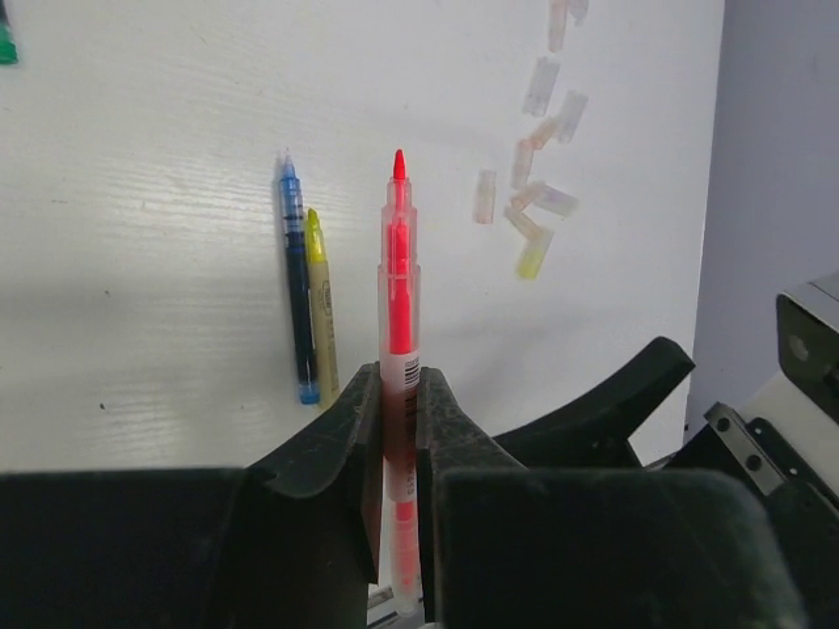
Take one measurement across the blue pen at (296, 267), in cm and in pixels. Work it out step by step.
True span ~ 12.1 cm
Opposite edges: (285, 155), (310, 403)
Apparent span = sqrt((310 - 285)**2 + (403 - 155)**2) = 249 px
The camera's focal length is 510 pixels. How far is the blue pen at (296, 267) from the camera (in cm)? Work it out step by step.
Distance from the camera = focal length * true span / apparent span = 510 * 12.1 / 249 = 24.8 cm
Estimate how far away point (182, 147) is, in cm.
21.0
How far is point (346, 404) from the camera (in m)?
0.112
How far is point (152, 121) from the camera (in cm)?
20.2
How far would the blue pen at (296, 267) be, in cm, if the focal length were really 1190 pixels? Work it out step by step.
Distance from the camera = focal length * true span / apparent span = 1190 * 12.1 / 249 = 57.8 cm
